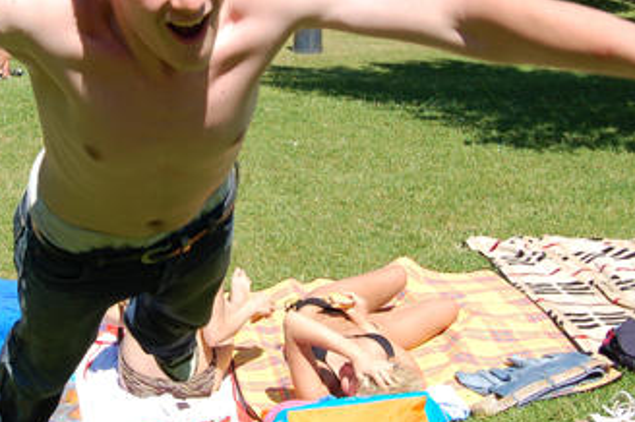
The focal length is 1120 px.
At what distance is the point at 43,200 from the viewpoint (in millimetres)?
3991

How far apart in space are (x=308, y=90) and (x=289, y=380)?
918 cm

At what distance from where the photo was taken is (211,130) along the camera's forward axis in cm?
358

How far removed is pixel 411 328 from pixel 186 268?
3.68 meters

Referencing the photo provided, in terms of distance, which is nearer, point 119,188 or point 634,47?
point 634,47

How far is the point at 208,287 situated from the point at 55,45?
1.48 m

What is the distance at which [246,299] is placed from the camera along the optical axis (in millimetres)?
7579

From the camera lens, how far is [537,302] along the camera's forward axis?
28.0 feet

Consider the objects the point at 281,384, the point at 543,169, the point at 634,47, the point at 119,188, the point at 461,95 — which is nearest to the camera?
the point at 634,47

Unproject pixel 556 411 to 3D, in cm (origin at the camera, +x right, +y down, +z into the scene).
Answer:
(135, 114, 675)

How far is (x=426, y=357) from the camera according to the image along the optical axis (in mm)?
7762

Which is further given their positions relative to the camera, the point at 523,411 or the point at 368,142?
the point at 368,142

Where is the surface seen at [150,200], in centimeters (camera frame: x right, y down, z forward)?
(-57, -4, 375)

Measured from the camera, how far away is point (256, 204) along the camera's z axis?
10447 millimetres

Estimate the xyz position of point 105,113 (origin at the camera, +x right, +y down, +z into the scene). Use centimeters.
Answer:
(-66, -30, 341)

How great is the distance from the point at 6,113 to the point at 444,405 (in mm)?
8620

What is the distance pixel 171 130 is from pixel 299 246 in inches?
232

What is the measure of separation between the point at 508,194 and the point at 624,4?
18410 millimetres

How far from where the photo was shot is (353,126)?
45.0 ft

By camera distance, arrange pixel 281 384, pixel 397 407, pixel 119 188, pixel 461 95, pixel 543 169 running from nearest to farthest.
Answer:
pixel 119 188
pixel 397 407
pixel 281 384
pixel 543 169
pixel 461 95

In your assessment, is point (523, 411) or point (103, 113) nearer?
point (103, 113)

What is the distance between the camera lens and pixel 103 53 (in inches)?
130

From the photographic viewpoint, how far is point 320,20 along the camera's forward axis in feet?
11.3
